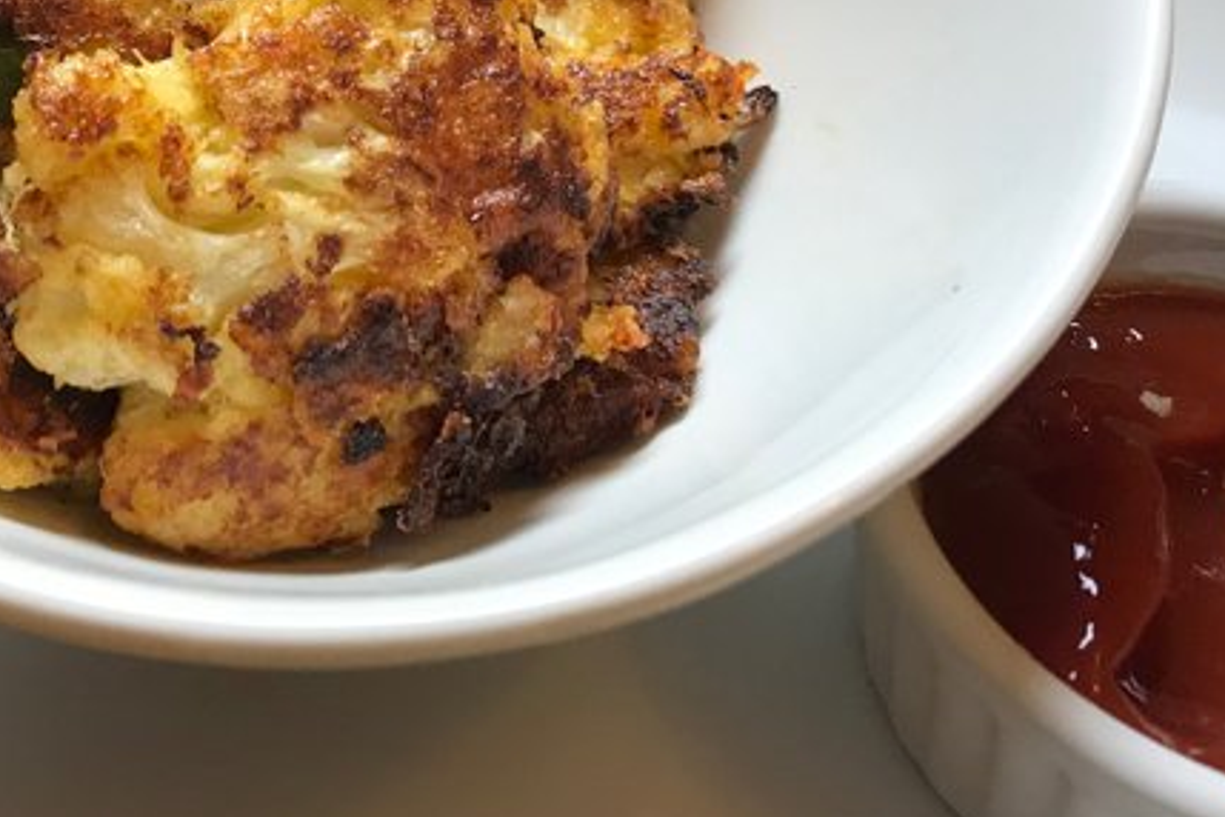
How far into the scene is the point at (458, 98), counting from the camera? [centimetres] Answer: Around 27.5 centimetres.
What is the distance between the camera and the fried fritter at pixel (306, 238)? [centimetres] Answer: Estimated at 26.9 centimetres.
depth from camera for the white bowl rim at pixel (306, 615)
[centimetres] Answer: Its depth is about 24.3 centimetres.
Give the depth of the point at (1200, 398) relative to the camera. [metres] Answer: Its depth is about 0.313 metres.
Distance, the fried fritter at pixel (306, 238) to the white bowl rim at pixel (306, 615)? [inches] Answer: About 1.5 inches apart.
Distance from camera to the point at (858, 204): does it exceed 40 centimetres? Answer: no
